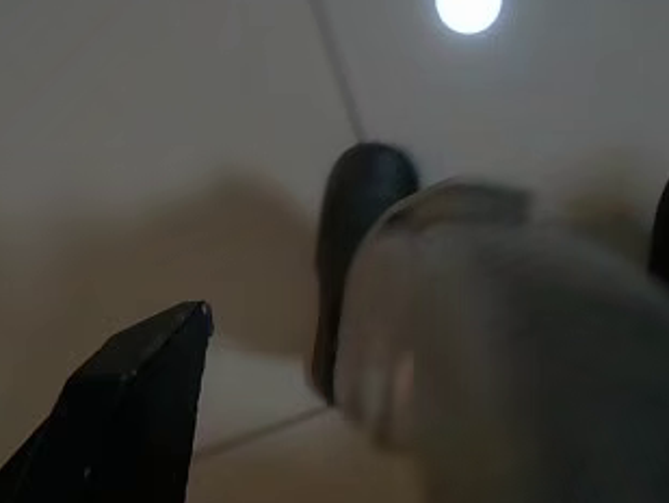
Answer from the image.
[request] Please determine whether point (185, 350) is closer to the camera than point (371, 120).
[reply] Yes
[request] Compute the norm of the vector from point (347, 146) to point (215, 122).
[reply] About 9.3 centimetres apart.
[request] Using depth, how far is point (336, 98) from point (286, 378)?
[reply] Around 20.8 centimetres, point to point.
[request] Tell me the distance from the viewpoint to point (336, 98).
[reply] Maybe 62.1 centimetres.
